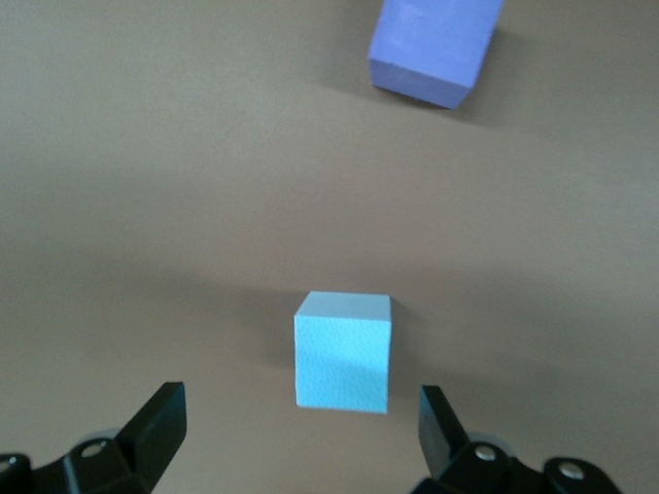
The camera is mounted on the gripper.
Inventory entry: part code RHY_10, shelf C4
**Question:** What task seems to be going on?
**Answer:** Picking up a block

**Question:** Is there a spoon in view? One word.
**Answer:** No

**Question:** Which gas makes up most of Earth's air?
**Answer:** Nitrogen makes up most of Earth's air.

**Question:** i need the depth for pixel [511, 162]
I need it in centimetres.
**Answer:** 27.4

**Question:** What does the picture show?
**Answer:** A light blue block sits between two black gripper fingers on a plain greyish-brown surface, with a darker blue-violet block farther away.

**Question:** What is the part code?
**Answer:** The part code is RHY_10.

